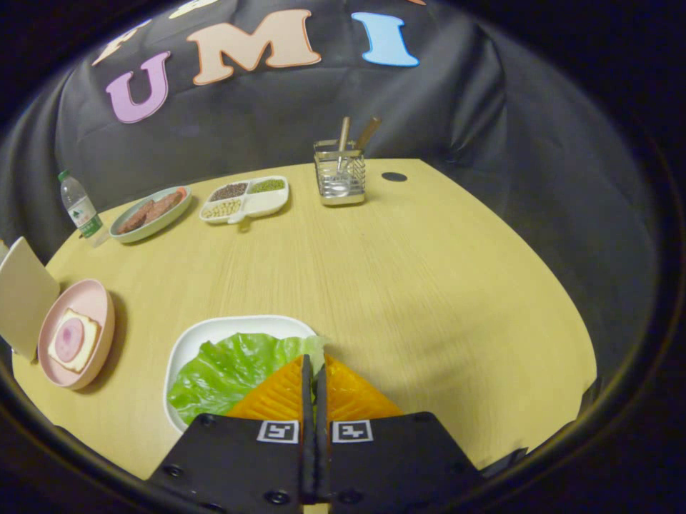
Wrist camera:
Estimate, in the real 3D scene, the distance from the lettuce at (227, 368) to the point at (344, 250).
8.4in
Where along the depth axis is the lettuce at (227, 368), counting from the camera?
5.4in
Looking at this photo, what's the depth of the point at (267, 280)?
10.1in
